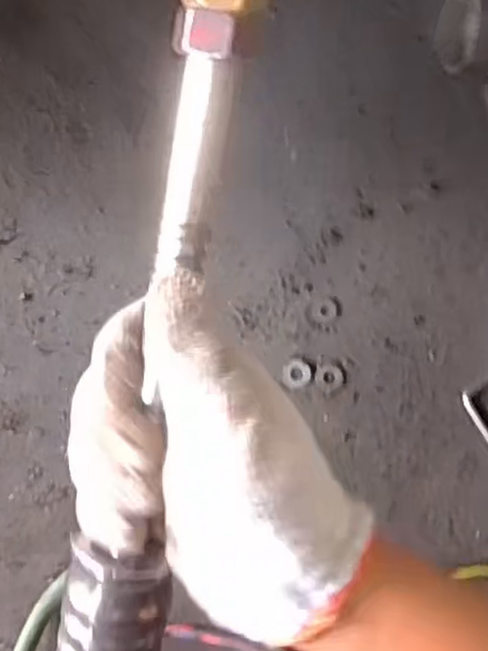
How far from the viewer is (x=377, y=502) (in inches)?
24.39

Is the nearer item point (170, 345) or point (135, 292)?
point (170, 345)

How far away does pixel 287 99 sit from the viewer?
0.705 metres

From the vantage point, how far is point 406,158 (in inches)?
28.18

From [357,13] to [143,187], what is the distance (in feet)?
0.967

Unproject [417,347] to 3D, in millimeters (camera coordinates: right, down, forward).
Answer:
(152, 22, 667)

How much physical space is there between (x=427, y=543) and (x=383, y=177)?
33.3 cm

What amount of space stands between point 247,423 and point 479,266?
52.6 cm

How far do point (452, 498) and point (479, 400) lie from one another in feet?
0.298

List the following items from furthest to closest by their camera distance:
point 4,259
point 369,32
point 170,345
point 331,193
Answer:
1. point 369,32
2. point 331,193
3. point 4,259
4. point 170,345

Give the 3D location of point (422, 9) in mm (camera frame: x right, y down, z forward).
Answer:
(174, -311, 795)

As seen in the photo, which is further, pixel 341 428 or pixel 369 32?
pixel 369 32

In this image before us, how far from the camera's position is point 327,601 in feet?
0.748

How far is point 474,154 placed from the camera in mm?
719

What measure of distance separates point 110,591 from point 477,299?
500 mm

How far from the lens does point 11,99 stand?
2.199 ft

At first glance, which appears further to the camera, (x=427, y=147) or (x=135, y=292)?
(x=427, y=147)

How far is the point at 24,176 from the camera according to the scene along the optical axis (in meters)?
0.651

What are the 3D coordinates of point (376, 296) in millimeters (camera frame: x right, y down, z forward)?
(117, -23, 677)

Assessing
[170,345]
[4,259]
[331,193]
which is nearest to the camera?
[170,345]

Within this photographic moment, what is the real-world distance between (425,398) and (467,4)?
1.157 ft

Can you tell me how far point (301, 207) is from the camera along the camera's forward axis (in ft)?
2.250

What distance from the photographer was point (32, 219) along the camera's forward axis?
0.640 m
